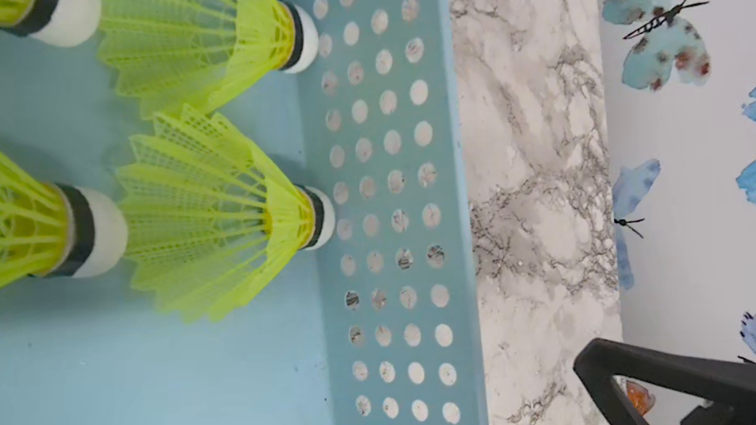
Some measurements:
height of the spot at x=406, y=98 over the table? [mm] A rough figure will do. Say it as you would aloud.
Sixty-three millimetres.
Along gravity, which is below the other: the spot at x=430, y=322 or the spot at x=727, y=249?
The spot at x=430, y=322.
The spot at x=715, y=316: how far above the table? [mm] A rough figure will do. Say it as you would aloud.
Eighty-one millimetres.
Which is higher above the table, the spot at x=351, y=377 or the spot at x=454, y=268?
The spot at x=454, y=268.
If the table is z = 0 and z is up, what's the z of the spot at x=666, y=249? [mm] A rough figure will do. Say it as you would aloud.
Thirty-seven millimetres.
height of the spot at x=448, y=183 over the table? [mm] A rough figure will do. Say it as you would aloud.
Seventy-nine millimetres.
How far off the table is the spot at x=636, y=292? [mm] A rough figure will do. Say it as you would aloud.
Zero millimetres.
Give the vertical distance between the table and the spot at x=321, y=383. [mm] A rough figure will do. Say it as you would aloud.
Zero millimetres.
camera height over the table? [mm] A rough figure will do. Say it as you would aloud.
Two hundred millimetres.
